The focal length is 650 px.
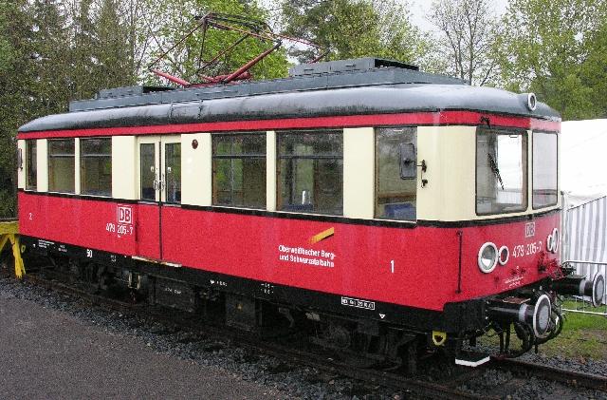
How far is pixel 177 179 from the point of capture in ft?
29.8

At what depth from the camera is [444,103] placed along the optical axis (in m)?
6.14

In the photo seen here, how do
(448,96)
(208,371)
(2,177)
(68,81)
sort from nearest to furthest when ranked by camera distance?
1. (448,96)
2. (208,371)
3. (68,81)
4. (2,177)

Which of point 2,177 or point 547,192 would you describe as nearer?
point 547,192

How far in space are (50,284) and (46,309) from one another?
70.5 inches

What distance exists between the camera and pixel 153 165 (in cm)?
955

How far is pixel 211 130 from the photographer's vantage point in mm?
8422

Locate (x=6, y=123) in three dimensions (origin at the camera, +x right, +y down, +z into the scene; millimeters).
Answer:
(-11093, -2831, 24391)

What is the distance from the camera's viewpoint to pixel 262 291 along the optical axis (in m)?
7.87

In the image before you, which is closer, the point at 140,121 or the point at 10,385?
the point at 10,385

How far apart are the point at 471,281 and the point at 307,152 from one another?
224 cm

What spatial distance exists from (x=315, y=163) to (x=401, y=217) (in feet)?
4.06

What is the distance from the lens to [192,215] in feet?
28.8

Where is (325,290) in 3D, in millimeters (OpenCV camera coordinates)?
(243, 983, 7129)

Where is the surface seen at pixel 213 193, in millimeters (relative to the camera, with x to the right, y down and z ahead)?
(-1160, -86, 8461)

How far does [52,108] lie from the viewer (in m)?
23.7

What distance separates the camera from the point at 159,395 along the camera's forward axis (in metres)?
6.92

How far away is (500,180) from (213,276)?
3861 mm

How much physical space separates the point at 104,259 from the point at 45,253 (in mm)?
2499

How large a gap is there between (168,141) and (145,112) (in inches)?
27.2

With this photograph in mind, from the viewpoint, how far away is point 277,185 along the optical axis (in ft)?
24.9

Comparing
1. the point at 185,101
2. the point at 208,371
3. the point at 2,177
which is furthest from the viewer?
the point at 2,177

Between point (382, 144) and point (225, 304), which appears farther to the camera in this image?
point (225, 304)
